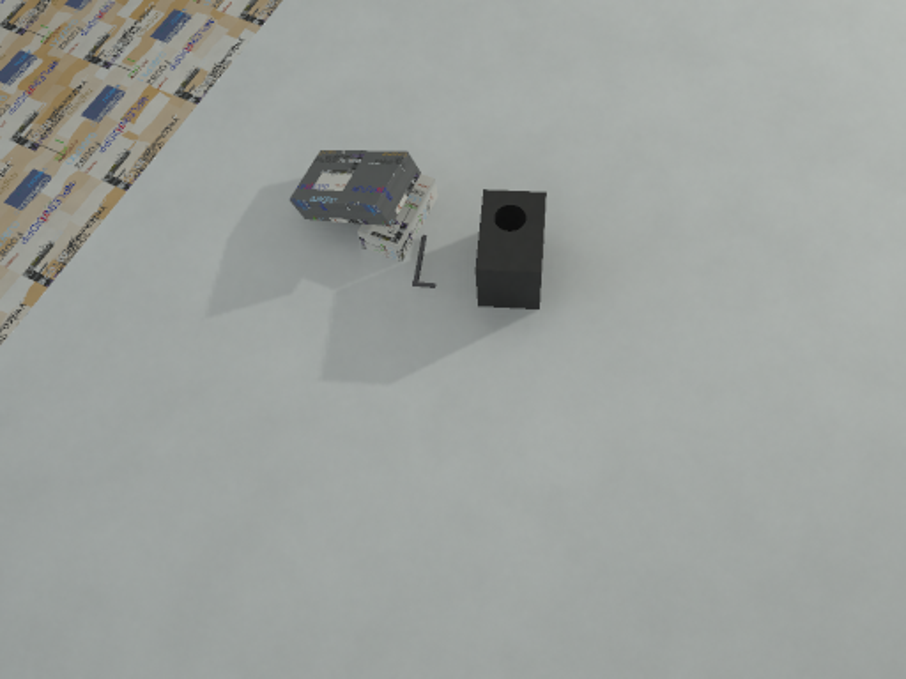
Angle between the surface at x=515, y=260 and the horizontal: 0 degrees
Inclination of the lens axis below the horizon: 63 degrees
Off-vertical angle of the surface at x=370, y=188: 67 degrees
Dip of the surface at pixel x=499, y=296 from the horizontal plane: 90 degrees
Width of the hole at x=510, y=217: 2 centimeters
